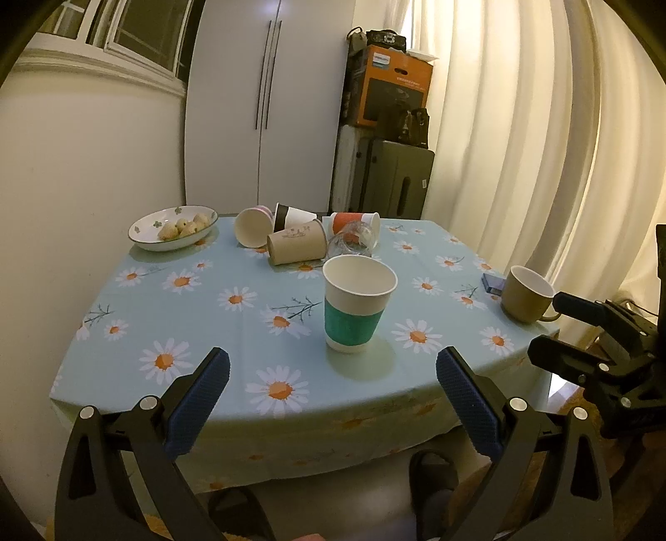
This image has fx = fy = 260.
Splitting the picture with one vertical line so the tan mug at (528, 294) and the brown paper cup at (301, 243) land on different sides, which side gets the tan mug: left or right?

right

If the brown paper cup drifted to the right in the image, would it gain clearance from the tan mug?

no

